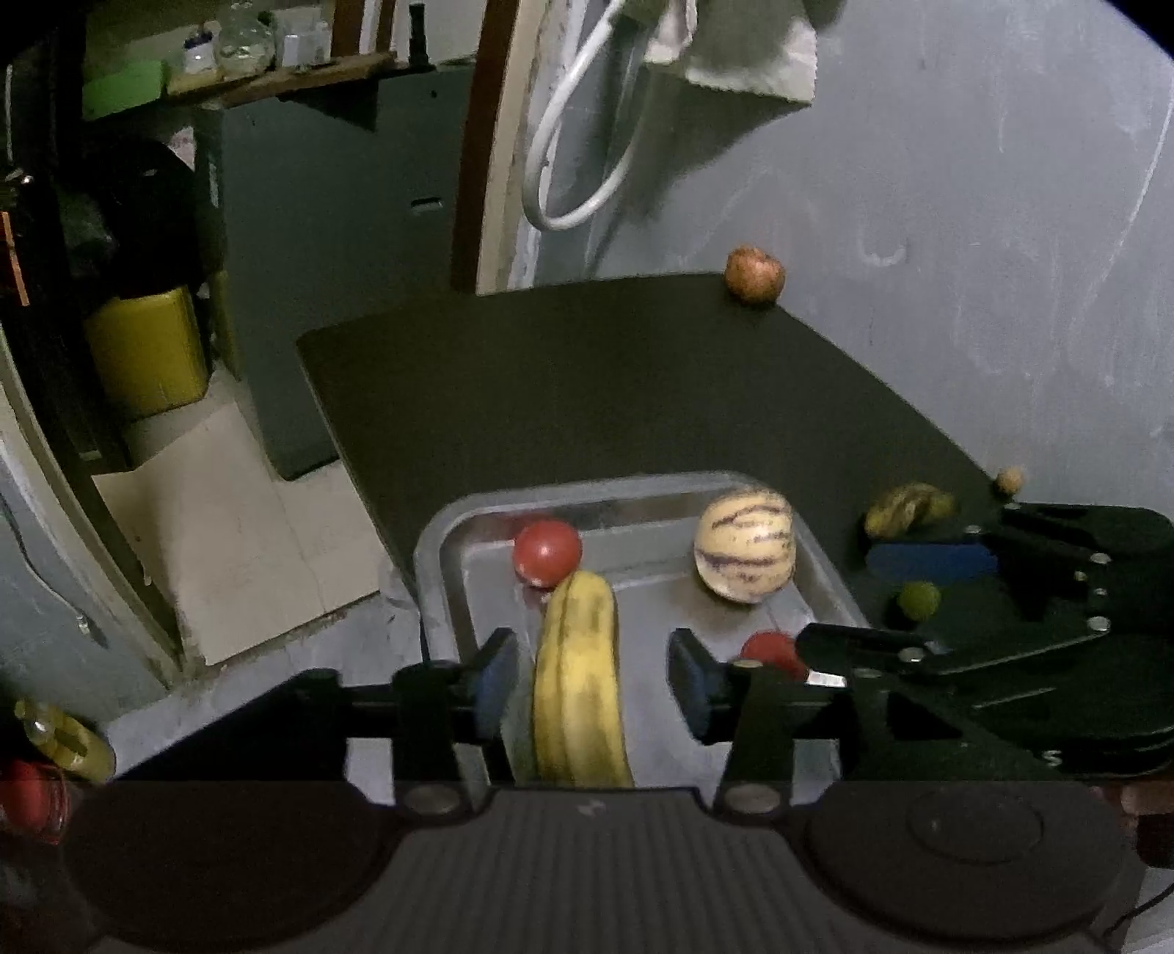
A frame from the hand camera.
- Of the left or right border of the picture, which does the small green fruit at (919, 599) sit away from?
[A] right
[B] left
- B
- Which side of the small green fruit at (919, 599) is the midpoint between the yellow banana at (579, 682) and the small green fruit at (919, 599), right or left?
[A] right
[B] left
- B
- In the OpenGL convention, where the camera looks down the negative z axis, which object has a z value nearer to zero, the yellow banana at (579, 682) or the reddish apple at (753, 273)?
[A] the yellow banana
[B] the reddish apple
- A
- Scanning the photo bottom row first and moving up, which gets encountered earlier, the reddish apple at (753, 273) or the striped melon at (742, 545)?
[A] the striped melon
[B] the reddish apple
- A
